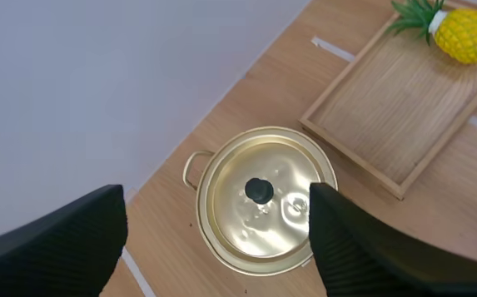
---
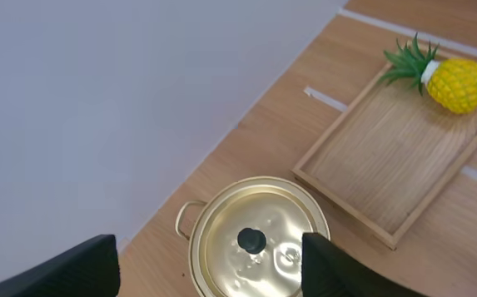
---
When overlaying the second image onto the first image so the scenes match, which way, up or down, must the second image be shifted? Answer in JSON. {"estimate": "up"}
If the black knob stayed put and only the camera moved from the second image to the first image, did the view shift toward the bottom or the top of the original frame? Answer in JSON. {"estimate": "the bottom"}
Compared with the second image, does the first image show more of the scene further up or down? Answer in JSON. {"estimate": "down"}
